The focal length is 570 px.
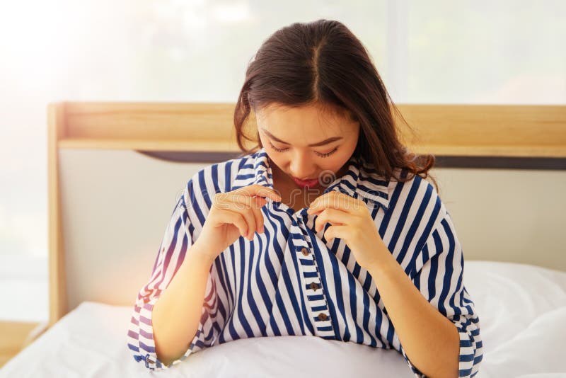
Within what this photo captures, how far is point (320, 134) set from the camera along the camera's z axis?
869mm

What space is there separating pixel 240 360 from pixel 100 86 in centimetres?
130

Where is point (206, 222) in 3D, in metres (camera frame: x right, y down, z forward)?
(-0.12, 0.05, 0.92)

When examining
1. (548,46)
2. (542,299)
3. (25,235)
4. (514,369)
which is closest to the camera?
(514,369)

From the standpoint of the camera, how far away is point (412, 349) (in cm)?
89

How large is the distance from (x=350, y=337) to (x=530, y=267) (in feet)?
2.87

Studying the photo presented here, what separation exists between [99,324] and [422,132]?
1.14 m

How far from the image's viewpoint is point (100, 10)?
1.91 m

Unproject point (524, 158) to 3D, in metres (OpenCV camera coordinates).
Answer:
(0.73, -0.09, 1.72)

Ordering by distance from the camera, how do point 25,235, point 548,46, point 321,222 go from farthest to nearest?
1. point 25,235
2. point 548,46
3. point 321,222

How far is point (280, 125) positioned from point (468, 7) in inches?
45.1

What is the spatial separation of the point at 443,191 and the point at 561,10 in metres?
0.65

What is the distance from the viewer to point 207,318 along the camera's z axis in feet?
3.54

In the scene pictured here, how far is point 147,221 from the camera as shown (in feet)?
6.09

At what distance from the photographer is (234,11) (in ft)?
6.11

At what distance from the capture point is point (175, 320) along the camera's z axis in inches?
38.1

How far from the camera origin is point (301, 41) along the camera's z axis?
90cm

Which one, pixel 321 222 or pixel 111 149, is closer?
pixel 321 222

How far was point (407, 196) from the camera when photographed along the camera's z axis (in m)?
1.01

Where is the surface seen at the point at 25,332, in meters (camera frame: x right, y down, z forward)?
(-0.91, 0.50, 2.02)

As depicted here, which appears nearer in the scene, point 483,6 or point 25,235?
point 483,6

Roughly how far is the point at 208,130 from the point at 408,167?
0.99m

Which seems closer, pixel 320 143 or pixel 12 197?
pixel 320 143
